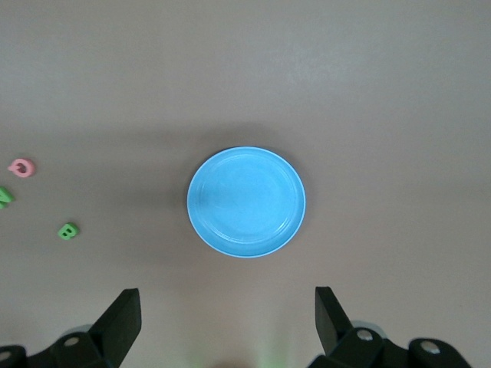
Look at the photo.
TCP delta to the blue plate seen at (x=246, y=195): Right by 1cm / up by 0cm / forward by 35cm
